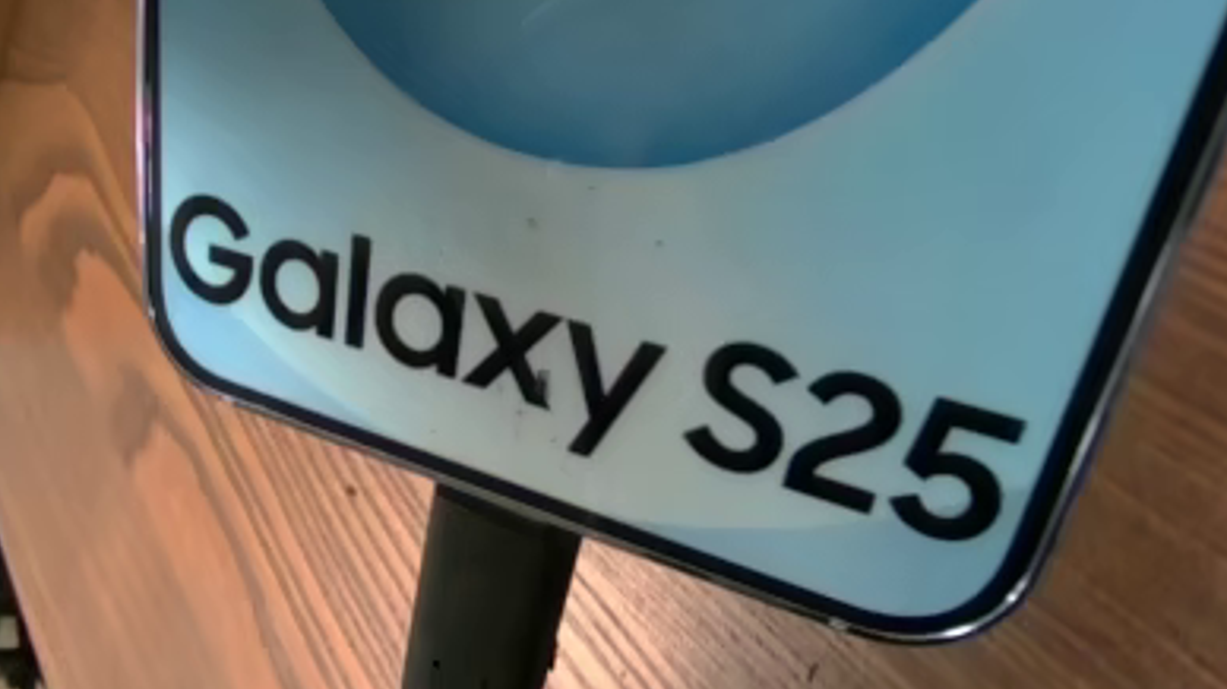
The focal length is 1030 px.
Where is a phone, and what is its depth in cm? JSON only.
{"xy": [684, 143], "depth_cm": 6.2}
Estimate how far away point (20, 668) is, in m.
2.40
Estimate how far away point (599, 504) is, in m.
0.07
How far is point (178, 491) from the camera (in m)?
0.41
